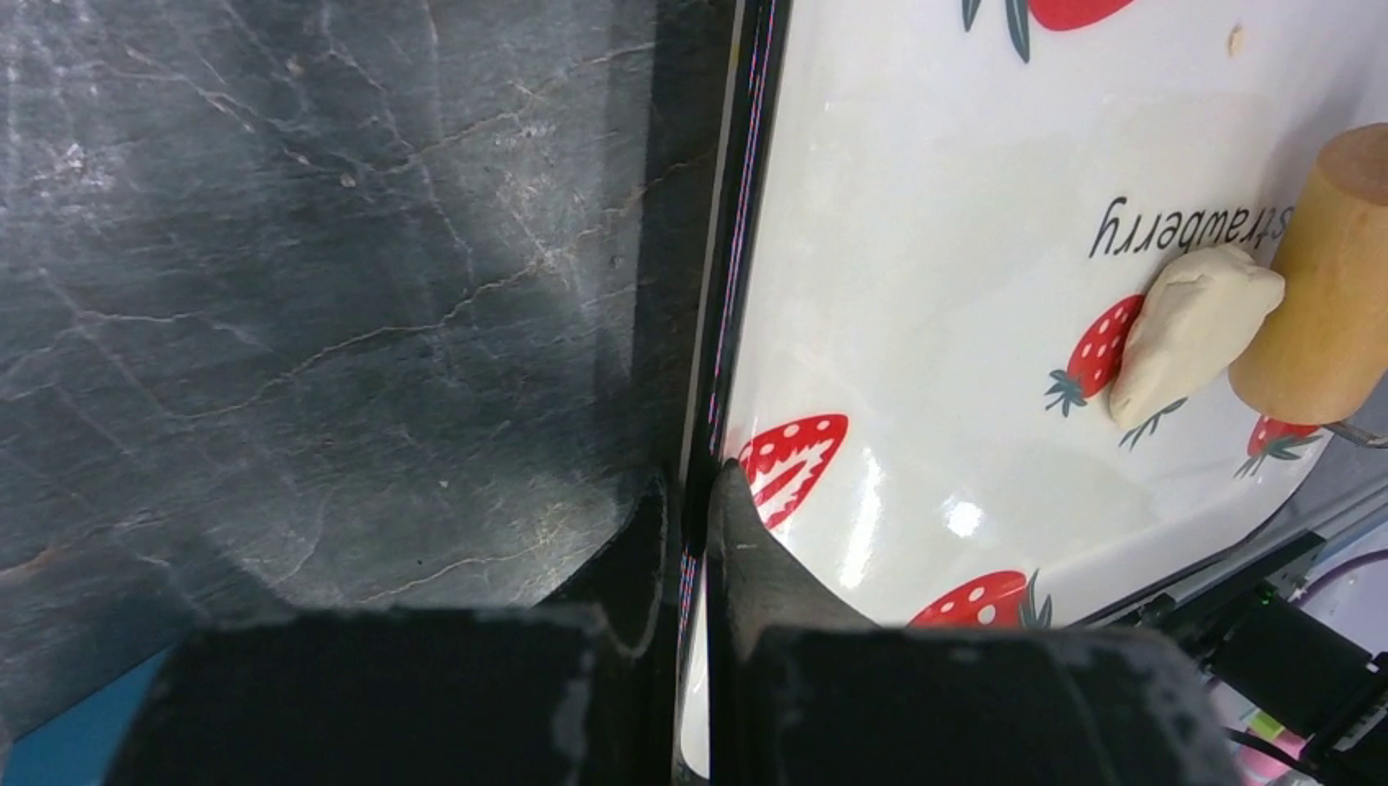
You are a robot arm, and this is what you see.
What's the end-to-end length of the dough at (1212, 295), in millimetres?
About 61 mm, I think.
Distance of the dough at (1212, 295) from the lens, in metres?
Looks like 0.202 m.
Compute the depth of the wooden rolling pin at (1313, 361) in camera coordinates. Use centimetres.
That's 21.5 cm.
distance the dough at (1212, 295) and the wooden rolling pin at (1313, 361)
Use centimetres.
About 4.7 cm.
